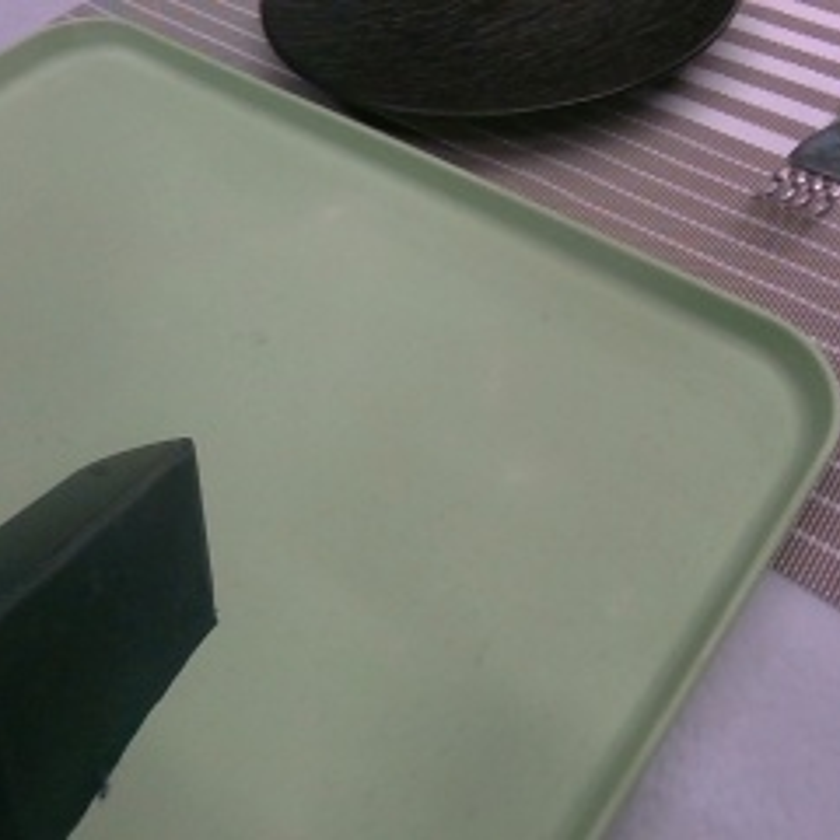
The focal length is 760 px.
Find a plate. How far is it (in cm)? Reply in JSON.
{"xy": [488, 47], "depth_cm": 31.9}
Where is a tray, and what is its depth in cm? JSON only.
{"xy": [208, 351], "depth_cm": 24.5}
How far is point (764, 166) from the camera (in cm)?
28.0
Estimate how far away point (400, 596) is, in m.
0.196
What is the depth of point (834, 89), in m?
0.302
